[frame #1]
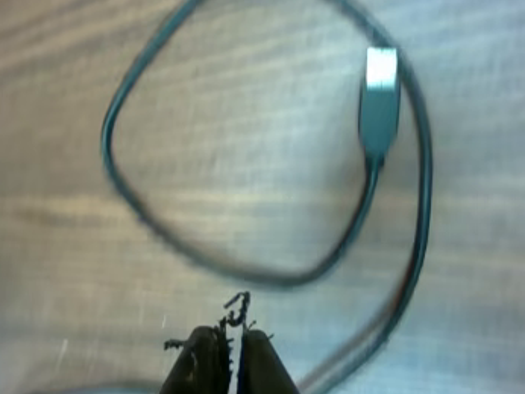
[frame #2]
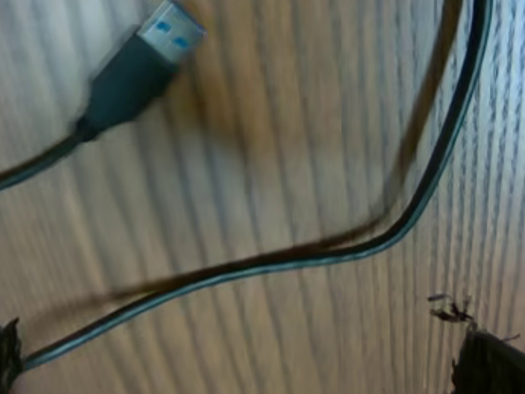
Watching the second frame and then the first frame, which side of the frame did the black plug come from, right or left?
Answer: left
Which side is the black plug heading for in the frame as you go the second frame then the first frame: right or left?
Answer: right
